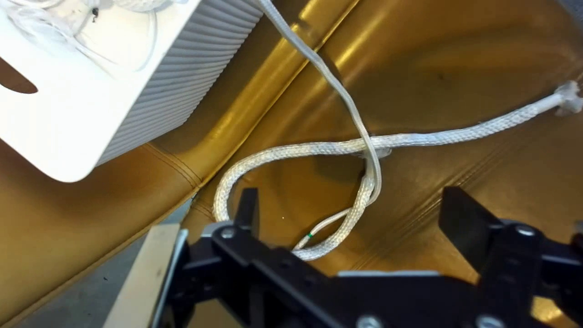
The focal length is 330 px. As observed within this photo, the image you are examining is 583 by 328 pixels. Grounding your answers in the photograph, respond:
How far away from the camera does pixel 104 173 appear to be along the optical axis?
1.038 ft

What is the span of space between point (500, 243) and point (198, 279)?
0.096 m

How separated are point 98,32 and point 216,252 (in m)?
0.344

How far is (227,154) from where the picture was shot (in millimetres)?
381

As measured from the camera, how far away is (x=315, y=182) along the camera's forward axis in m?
0.384

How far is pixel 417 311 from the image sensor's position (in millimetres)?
78

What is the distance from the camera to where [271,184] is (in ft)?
1.271

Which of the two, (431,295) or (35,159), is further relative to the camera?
(35,159)

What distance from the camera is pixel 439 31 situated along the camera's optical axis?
1.066ft

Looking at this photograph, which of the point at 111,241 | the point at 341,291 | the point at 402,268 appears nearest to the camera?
the point at 341,291

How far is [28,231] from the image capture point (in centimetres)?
24.1

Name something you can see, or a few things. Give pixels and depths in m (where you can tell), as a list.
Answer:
- looped white rope [310, 149]
- thinner cord [337, 84]
- white bin [87, 119]: 0.280 m

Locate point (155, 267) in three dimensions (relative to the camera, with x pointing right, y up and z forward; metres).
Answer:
(-0.039, -0.030, 0.097)

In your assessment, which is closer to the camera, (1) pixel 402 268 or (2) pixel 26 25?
(2) pixel 26 25

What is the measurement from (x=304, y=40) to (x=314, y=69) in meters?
0.030

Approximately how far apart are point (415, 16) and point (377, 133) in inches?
4.69

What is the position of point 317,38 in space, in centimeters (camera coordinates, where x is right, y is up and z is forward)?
(2.6, 12.6, 33.4)

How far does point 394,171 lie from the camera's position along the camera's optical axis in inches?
14.63
